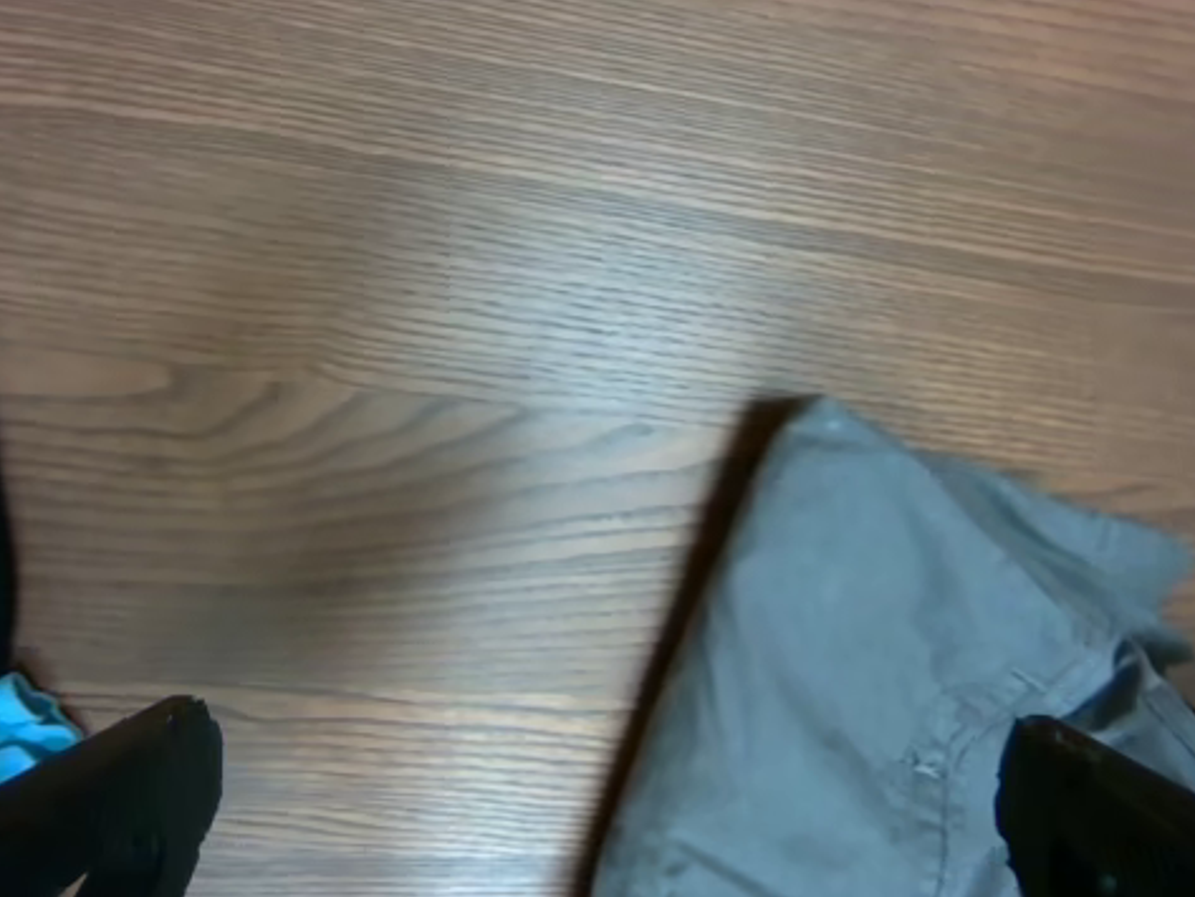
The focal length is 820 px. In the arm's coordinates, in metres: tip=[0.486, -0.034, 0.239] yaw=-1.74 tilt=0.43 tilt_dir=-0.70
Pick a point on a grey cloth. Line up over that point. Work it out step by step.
Grey cloth: at (933, 602)
Going straight down, the gripper lands at: (474, 486)
Error right in the picture: about 0.203 m
Error up in the picture: about -0.054 m
Picture right, in the arm's axes = (cos(yaw), sin(yaw)) = (cos(-1.74), sin(-1.74)) = (-0.168, -0.986)
Picture up, in the arm's axes = (-sin(yaw), cos(yaw)) = (0.986, -0.168)
Move = error right * picture right + error up * picture up = 0.203 * (-0.168, -0.986) + (-0.054) * (0.986, -0.168) = (-0.087, -0.191) m
Target = tip + move = (0.486, -0.034) + (-0.087, -0.191) = (0.399, -0.225) m
Distance to move = sqrt((-0.087)^2 + (-0.191)^2) = 0.210 m
Lined up already (within 0.02 m)? 0.210 >= 0.02, so no
